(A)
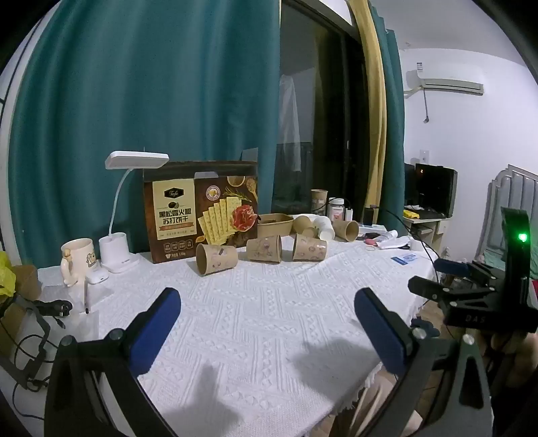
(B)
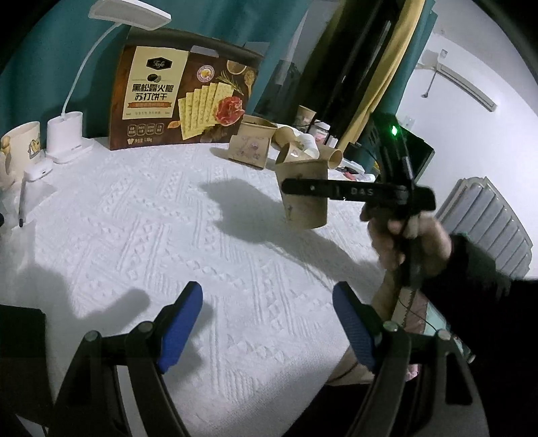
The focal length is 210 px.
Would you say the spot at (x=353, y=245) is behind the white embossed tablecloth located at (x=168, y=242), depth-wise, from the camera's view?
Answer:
Yes
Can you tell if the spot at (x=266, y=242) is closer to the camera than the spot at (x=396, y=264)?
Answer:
No
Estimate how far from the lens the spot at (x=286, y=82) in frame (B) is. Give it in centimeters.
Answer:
118.8cm
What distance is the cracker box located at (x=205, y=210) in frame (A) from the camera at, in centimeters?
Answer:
53.9cm
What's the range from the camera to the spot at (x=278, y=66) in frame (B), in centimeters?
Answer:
114.4cm
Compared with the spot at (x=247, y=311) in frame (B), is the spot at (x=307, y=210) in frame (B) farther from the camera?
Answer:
Yes
